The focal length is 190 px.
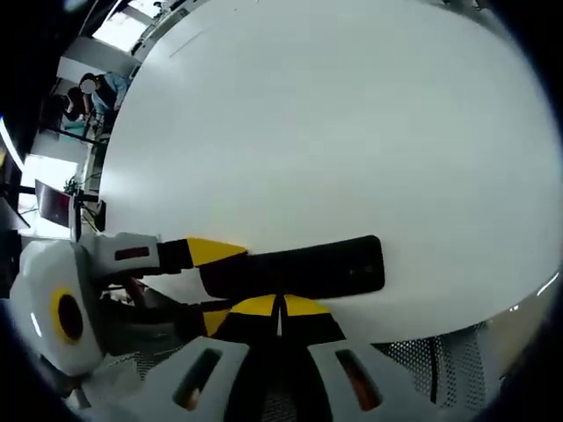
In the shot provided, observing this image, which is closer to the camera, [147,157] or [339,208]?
[339,208]

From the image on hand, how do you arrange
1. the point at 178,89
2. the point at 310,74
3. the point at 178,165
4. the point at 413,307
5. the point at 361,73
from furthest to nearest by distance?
the point at 178,89, the point at 178,165, the point at 310,74, the point at 361,73, the point at 413,307

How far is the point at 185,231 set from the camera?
0.197 metres

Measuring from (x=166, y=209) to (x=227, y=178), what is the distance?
0.115 metres

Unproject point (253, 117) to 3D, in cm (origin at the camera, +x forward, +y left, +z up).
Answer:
(16.8, 2.7, 9.5)

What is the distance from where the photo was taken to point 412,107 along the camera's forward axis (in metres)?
0.107

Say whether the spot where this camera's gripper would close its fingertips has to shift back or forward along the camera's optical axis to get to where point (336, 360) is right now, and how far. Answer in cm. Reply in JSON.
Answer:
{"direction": "back", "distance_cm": 7.8}

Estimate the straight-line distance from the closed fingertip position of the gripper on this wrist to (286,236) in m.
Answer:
0.041

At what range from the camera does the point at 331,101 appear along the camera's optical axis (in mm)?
137

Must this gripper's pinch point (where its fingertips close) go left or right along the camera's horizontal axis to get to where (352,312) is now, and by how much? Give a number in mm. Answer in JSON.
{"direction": "right", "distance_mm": 43}

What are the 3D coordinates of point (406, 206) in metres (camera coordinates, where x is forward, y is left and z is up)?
(0.109, -0.089, 0.004)

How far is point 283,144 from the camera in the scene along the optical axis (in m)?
0.152

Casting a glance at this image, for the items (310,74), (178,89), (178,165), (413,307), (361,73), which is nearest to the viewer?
(413,307)

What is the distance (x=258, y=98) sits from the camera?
0.168m

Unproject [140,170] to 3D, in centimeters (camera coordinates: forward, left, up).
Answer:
(27.4, 26.5, 7.7)

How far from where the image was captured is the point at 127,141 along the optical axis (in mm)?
348

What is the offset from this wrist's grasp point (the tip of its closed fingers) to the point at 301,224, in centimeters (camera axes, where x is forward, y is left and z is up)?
(1.4, -0.5, 4.6)

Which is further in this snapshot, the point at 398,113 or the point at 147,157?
the point at 147,157

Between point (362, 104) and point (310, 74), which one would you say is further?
point (310, 74)

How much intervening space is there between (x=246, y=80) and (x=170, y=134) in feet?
0.483

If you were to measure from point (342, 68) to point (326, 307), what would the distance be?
21.4 cm

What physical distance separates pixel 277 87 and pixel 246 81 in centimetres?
4.9

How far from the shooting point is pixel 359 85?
0.126m

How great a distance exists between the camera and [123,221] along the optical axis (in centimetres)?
30.3

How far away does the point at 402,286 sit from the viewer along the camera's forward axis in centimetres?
10.5

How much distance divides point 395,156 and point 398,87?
7.1cm

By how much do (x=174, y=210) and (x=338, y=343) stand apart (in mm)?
225
